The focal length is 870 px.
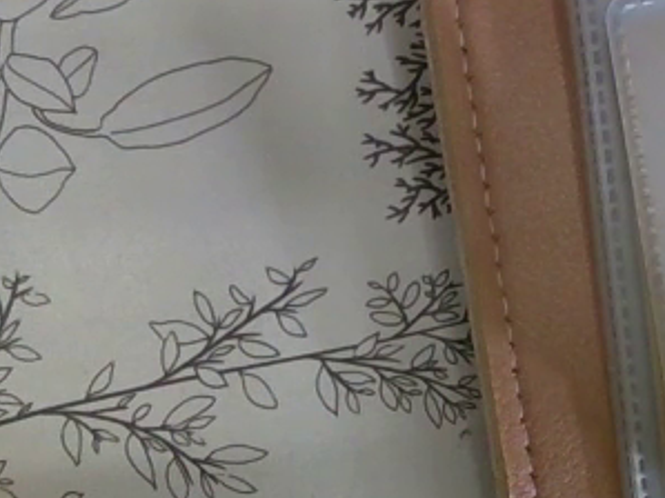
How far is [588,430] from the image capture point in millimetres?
98

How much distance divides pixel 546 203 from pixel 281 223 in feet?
0.097

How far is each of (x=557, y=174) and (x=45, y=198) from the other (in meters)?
0.057

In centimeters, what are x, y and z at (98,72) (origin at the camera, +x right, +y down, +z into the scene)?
(-2.7, -2.0, 9.8)

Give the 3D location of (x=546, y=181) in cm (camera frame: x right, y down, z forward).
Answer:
(2.3, -0.7, 9.4)

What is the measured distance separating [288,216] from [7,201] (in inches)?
1.27

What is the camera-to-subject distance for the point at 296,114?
0.328 ft

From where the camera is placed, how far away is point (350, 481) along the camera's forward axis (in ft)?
0.338

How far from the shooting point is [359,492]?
10.3 centimetres

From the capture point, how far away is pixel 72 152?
9.8 centimetres

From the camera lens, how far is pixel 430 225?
0.102 m

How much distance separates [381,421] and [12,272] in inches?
1.80

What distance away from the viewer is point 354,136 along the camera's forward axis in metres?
0.101

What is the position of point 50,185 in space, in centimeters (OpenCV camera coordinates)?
(-3.2, -0.7, 9.8)

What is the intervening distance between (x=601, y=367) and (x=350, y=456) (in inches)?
1.18

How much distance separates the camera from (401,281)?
0.335 ft

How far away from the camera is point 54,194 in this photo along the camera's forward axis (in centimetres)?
9.8

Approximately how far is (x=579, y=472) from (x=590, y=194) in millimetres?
31
